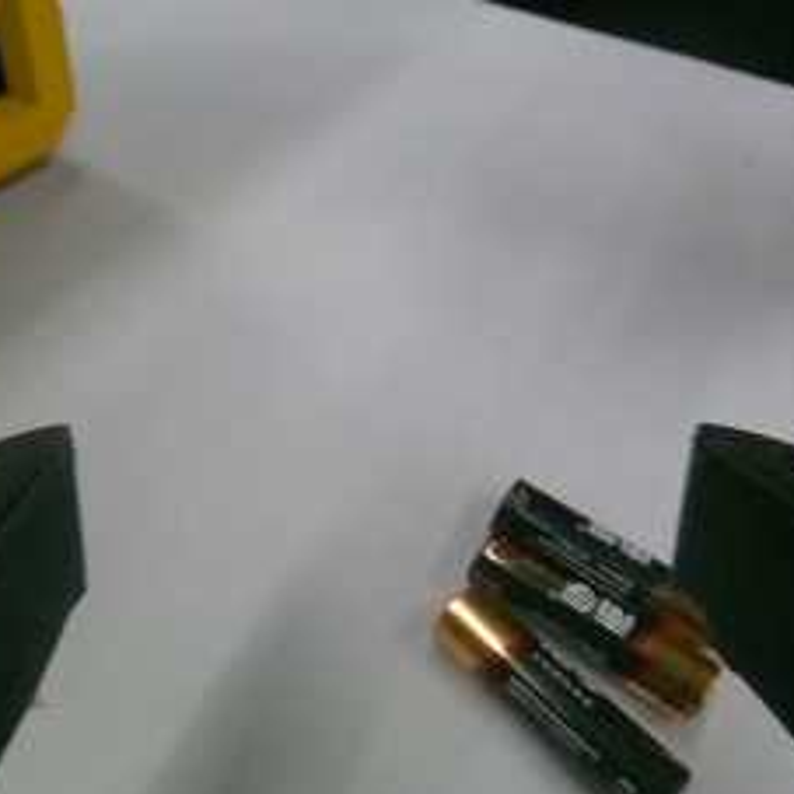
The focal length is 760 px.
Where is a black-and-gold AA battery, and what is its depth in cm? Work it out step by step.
Pixel: (627, 767)
Edges: (535, 730), (578, 684)
Size in the image = √((578 − 535)² + (730 − 684)²) = 63 px
Physical size ≈ 1.2 cm
Distance from the camera = focal length × physical size / size in the image = 760 × 1.2 / 63 = 14.5 cm
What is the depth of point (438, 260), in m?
0.245
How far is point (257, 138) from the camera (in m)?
0.286
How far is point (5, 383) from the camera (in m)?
0.196
